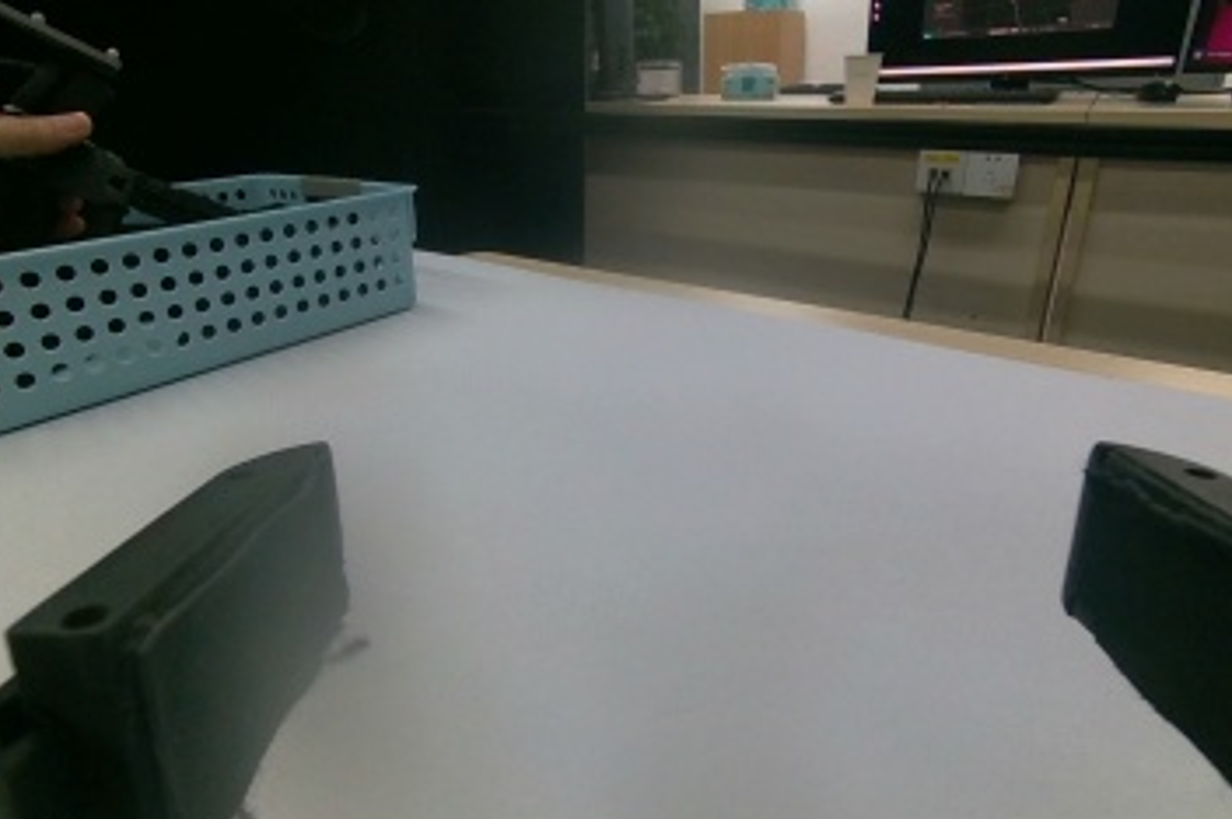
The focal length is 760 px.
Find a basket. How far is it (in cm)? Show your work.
Position in the image: (159, 278)
Edges: (140, 231), (181, 375)
Size in the image = √((181 - 140)² + (375 - 231)²) = 150 px
Physical size ≈ 8.0 cm
Distance = focal length · physical size / size in the image = 760 · 8.0 / 150 = 40.5 cm
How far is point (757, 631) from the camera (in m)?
0.232
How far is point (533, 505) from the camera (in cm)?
30.1
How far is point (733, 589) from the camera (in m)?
0.251
